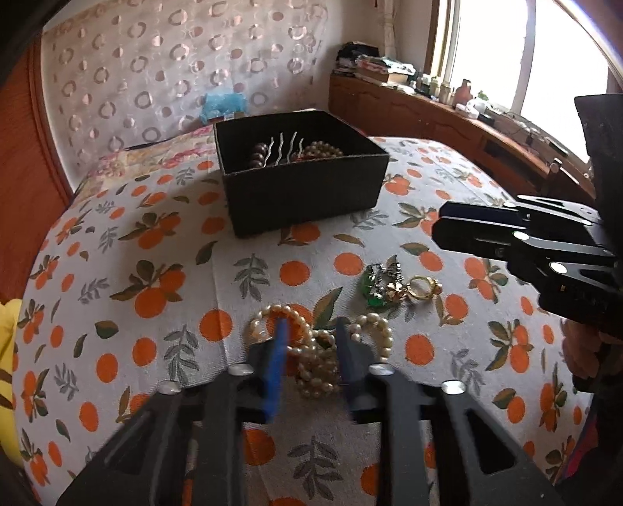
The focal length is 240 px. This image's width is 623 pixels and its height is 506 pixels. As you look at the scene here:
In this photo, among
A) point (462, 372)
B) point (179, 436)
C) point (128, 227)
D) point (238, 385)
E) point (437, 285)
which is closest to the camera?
point (179, 436)

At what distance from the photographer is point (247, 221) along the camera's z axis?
16.6cm

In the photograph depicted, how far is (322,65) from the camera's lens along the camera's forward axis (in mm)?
1582

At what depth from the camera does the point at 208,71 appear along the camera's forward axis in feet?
4.204

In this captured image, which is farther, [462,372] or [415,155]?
[415,155]

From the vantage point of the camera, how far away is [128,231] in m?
0.178

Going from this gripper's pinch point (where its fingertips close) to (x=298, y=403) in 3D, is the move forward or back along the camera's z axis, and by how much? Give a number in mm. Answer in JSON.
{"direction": "back", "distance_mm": 22}

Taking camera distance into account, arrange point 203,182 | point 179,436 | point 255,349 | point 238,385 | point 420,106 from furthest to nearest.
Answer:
point 420,106 > point 203,182 > point 255,349 > point 238,385 > point 179,436

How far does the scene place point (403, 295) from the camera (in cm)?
15.2

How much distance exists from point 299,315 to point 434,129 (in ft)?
4.896

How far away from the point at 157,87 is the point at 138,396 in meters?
2.062

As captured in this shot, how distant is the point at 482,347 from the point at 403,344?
0.216 feet

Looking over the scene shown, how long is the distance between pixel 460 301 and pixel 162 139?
2.163 m

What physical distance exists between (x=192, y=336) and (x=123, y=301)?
69 millimetres

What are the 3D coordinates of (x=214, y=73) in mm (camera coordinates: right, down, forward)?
(-762, -1510, 1317)

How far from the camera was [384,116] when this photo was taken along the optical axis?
1.428 metres

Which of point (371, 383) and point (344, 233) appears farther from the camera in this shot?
point (344, 233)

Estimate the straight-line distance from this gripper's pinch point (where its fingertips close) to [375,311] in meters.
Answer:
0.044

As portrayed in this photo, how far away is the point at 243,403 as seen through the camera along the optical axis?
6.4 centimetres

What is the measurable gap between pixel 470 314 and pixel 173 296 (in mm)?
212

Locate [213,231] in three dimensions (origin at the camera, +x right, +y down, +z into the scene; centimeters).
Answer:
(-7.9, -2.8, 18.2)

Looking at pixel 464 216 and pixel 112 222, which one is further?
pixel 112 222

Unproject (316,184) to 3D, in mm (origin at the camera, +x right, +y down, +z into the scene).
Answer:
(4, -58, 165)

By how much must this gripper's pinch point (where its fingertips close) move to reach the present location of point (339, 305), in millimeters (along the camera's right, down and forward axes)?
(18, -9, 17)

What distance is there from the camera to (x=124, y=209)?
198 millimetres

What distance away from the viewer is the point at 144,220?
0.188 meters

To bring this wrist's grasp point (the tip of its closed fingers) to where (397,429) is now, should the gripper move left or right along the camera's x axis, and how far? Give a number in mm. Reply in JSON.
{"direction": "right", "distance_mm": 24}
